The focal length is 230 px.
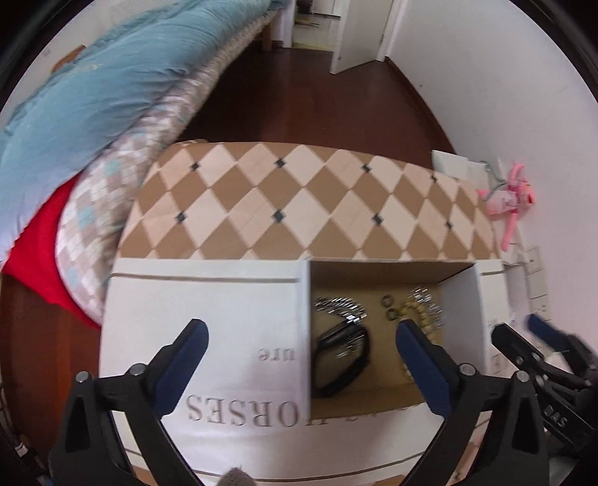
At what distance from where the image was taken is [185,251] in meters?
0.236

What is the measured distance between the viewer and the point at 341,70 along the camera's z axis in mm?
1255

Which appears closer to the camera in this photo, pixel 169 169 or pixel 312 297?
pixel 312 297

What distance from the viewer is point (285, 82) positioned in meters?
1.131

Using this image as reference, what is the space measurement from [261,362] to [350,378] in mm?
87

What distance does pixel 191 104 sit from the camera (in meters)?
0.386

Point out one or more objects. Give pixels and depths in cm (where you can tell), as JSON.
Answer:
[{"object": "blue quilt", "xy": [97, 90]}, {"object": "white cardboard box", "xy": [209, 310], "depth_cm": 21.6}, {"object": "black bracelet", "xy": [342, 366]}]

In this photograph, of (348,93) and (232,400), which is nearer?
(232,400)

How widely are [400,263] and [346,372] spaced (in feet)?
0.369

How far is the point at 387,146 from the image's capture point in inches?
38.72

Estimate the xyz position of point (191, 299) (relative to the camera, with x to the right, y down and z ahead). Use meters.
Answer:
(-0.114, 0.048, 0.218)

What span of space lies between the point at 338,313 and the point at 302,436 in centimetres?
13.6

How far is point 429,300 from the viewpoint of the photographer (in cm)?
23.7

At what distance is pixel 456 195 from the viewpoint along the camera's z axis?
0.307 meters

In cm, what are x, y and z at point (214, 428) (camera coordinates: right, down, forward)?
(-8.7, 17.6, 17.0)

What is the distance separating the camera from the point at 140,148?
28.8cm

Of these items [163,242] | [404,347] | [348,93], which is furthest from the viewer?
[348,93]

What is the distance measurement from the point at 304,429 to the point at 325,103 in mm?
1351
